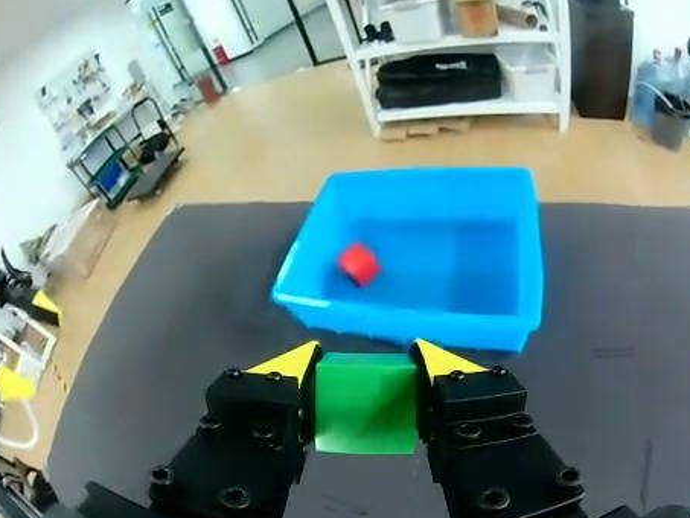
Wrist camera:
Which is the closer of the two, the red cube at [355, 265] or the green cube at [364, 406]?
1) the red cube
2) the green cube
2
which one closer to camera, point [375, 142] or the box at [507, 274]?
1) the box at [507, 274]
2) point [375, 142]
1
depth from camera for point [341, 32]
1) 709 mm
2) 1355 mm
2
